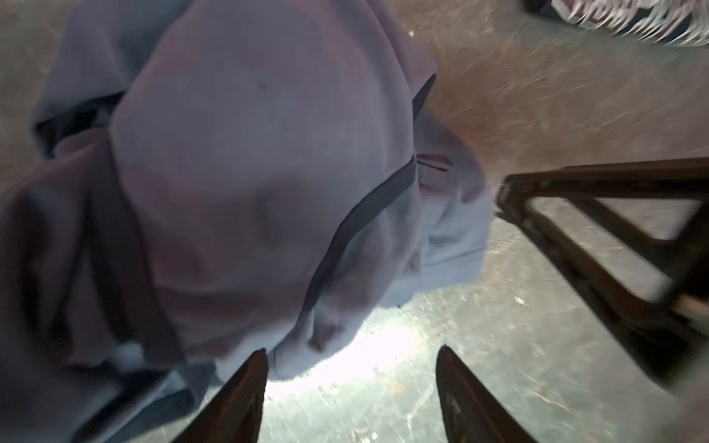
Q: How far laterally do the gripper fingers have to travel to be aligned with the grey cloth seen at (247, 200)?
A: 4.8 centimeters to the left.
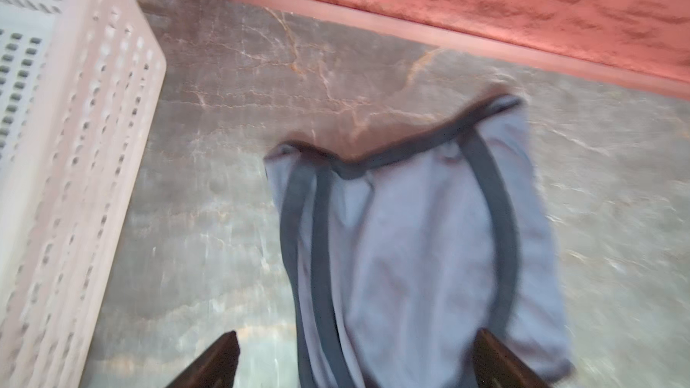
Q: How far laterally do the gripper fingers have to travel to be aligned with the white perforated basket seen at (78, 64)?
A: 14.7 centimeters to the left.
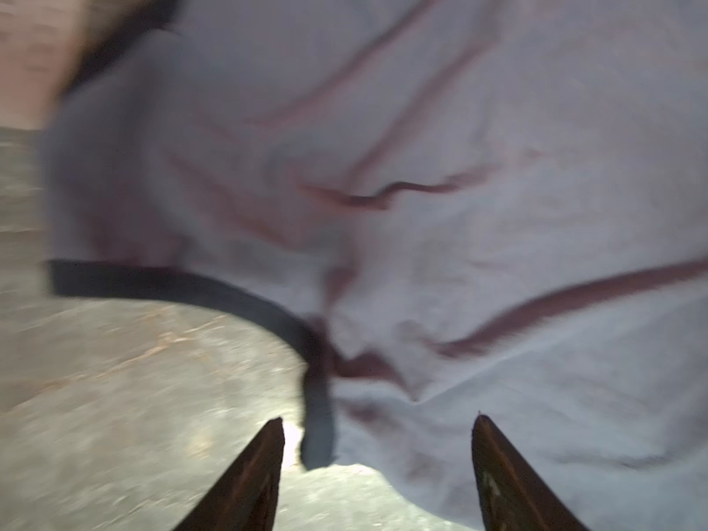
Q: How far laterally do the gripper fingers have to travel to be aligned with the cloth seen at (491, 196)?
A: 8.4 centimeters to the right.
